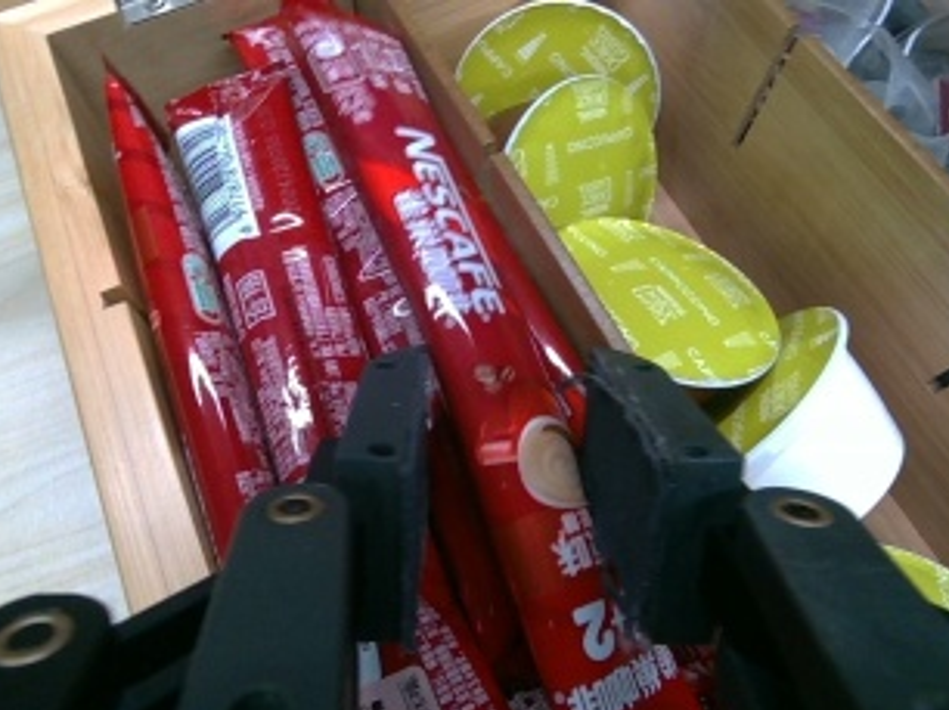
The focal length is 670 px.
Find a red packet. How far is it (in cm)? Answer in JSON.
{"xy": [187, 305], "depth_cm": 10.8}
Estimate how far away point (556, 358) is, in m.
0.11
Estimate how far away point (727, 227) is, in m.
0.17
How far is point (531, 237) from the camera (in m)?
0.12
